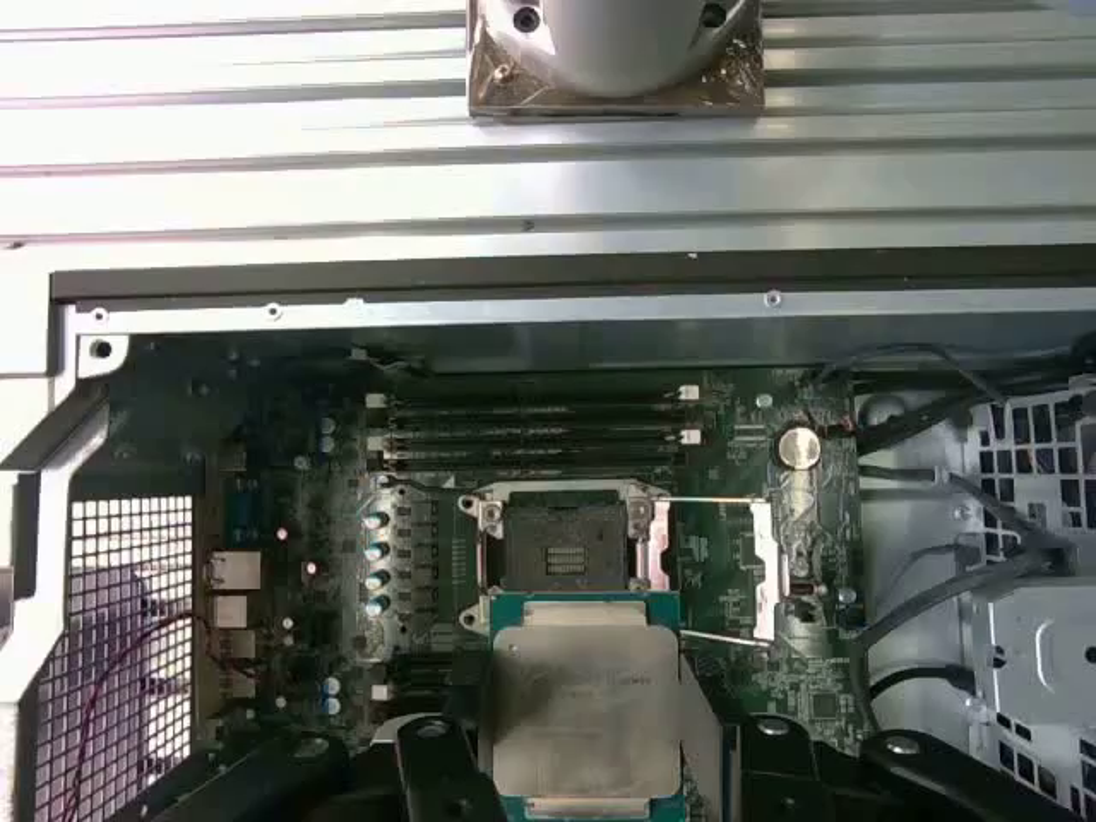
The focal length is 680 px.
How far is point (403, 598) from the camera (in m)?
0.328
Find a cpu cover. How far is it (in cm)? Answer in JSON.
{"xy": [766, 572], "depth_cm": 31.5}
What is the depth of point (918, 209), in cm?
35.6
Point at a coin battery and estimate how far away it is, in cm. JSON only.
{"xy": [797, 449], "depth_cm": 32.5}
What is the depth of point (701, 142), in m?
0.365
